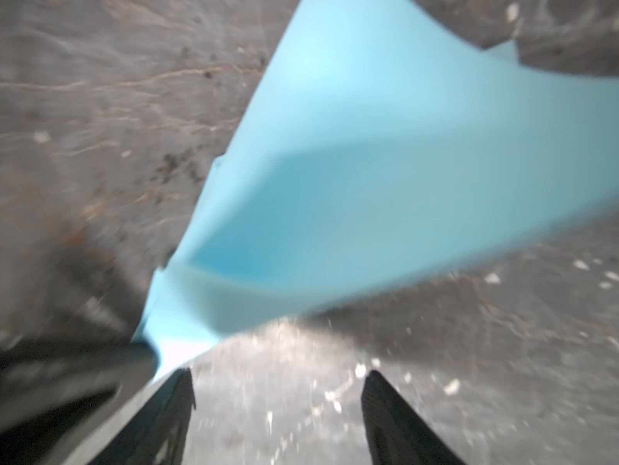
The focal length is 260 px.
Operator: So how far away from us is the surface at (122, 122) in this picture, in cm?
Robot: 8.9
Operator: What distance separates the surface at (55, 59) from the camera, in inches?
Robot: 3.3
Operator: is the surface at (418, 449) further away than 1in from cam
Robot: yes
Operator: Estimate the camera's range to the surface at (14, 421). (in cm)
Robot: 6.7
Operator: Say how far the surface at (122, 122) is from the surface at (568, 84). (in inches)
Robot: 5.7
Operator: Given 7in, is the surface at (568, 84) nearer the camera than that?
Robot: yes
